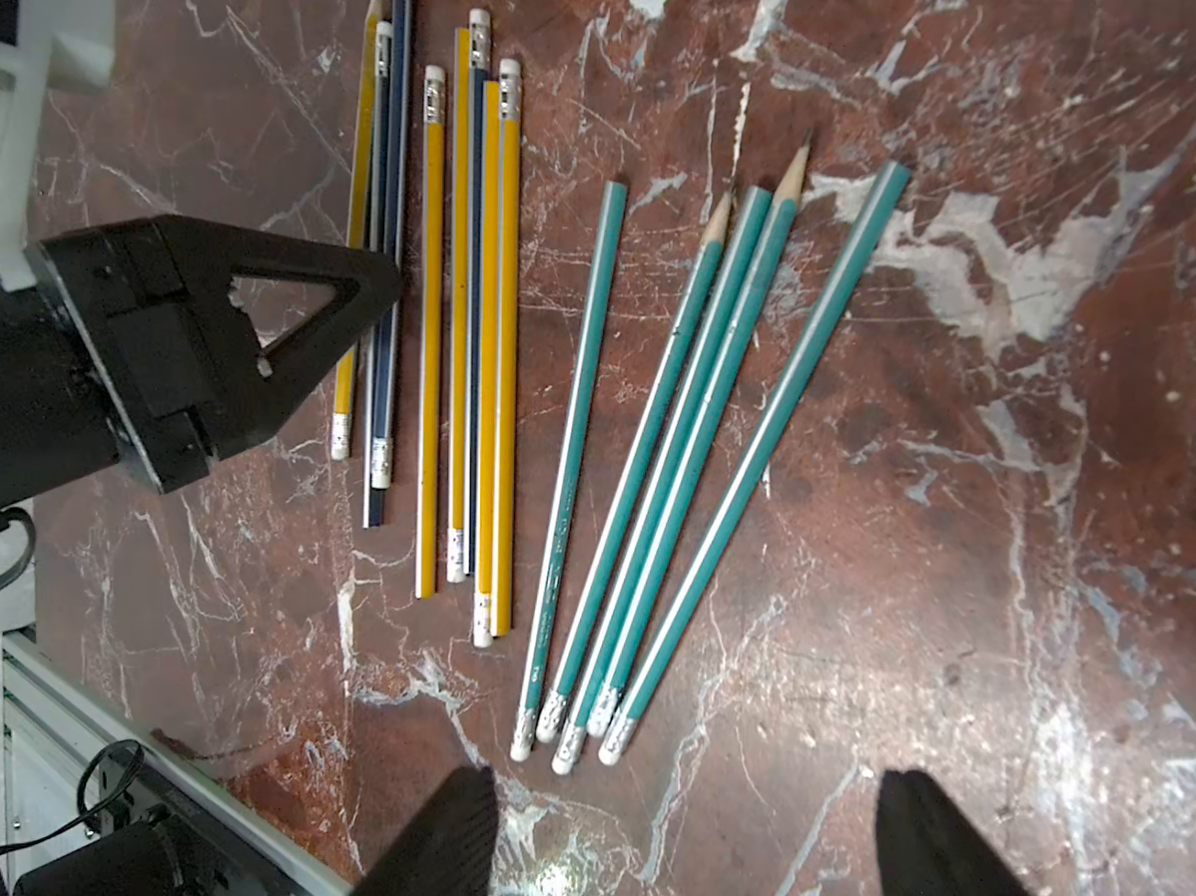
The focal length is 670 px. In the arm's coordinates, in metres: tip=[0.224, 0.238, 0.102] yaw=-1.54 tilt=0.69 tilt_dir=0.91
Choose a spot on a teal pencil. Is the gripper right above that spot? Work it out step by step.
Teal pencil: pixel (889, 185)
Where the gripper would land: (884, 604)
Offset right in the picture ≈ 0.000 m
Offset up in the picture ≈ 0.099 m
Picture right, in the arm's axes = (cos(yaw), sin(yaw)) = (cos(-1.54), sin(-1.54)) = (0.031, -1.000)
Picture up, in the arm's axes = (-sin(yaw), cos(yaw)) = (1.000, 0.031)
Move = offset right × picture right + offset up × picture up = 0.000 × (0.031, -1.000) + 0.099 × (1.000, 0.031) = (0.099, 0.003) m
New position = tip + move = (0.224, 0.238) + (0.099, 0.003) = (0.323, 0.241) m
Distance to move = √(0.099² + 0.003²) = 0.099 m
Lined up (within 0.02 m)? 0.099 ≥ 0.02, so no
